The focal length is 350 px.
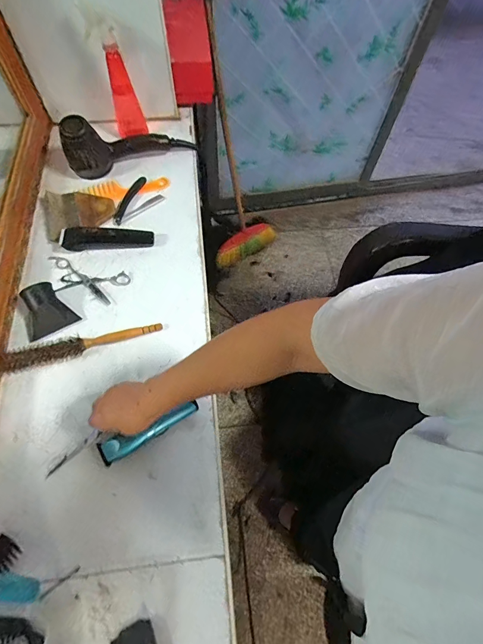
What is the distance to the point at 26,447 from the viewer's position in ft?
1.700

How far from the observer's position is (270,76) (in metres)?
1.248

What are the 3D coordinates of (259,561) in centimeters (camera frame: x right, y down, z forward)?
(5.6, 74.3, 108.0)

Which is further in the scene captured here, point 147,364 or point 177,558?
point 147,364

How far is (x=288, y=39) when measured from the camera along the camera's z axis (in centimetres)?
114.6

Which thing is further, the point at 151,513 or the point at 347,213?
the point at 347,213

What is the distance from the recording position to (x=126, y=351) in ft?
1.927

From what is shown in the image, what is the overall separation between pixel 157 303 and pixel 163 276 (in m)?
0.058

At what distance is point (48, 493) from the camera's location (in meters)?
0.491

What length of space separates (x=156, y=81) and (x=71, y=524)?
2.953 feet

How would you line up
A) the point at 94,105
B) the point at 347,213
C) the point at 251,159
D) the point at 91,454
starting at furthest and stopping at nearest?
the point at 347,213, the point at 251,159, the point at 94,105, the point at 91,454

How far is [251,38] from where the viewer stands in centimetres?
112.8

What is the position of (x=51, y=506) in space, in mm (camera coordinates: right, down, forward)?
(-263, 255, 484)

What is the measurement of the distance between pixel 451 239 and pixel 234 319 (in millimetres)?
844

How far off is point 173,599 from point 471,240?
0.911 metres

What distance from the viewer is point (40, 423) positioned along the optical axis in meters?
0.537

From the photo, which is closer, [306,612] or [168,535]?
[168,535]

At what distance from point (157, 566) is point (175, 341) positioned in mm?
324

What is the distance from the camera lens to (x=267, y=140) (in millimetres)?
1463

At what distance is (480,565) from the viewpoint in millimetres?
174

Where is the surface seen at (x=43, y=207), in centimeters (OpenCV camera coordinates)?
(-40.5, -23.3, 71.5)

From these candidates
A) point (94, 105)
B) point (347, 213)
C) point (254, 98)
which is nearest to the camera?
point (94, 105)

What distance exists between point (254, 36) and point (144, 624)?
1.479 meters
